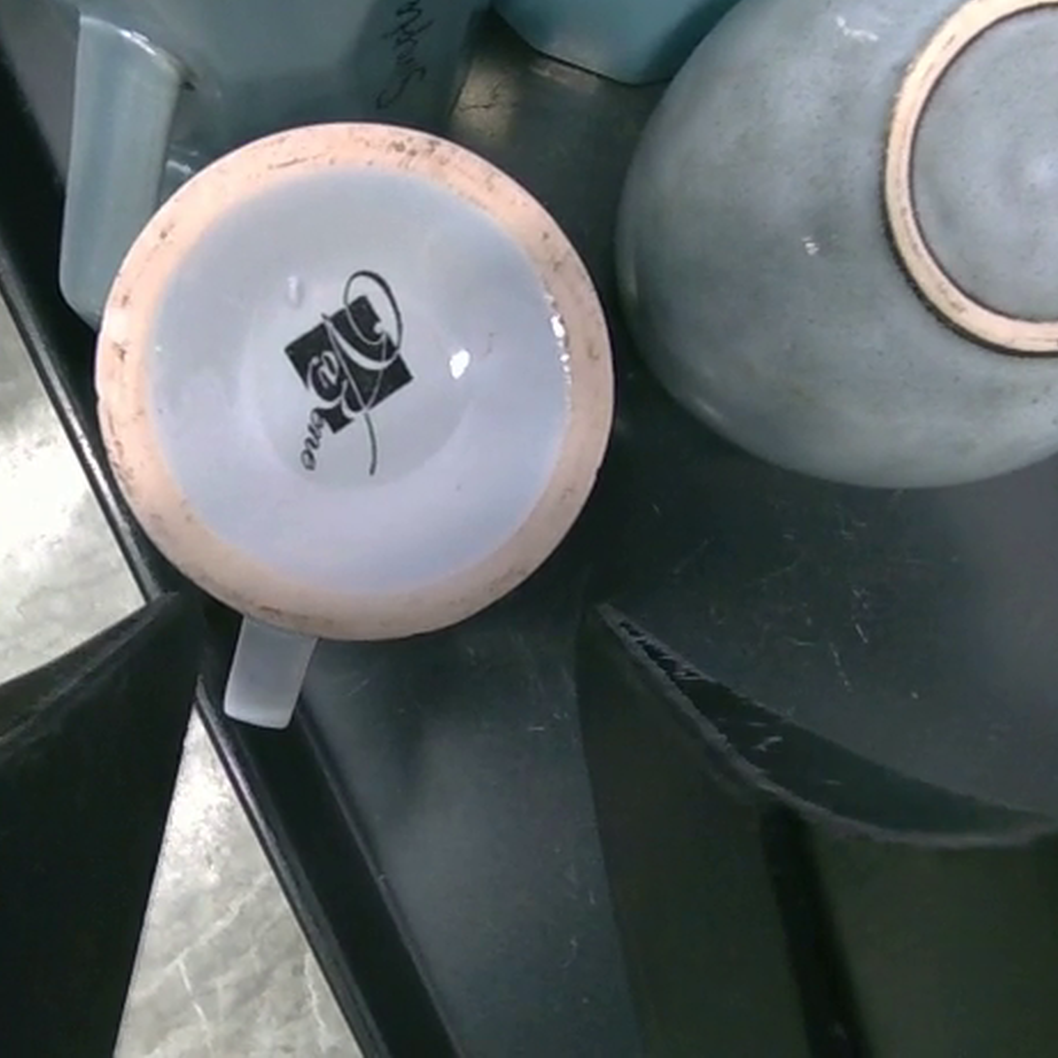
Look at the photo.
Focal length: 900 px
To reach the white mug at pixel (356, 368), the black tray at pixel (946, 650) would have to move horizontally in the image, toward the left.
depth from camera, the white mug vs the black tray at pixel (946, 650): closer
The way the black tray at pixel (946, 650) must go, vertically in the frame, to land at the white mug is up.
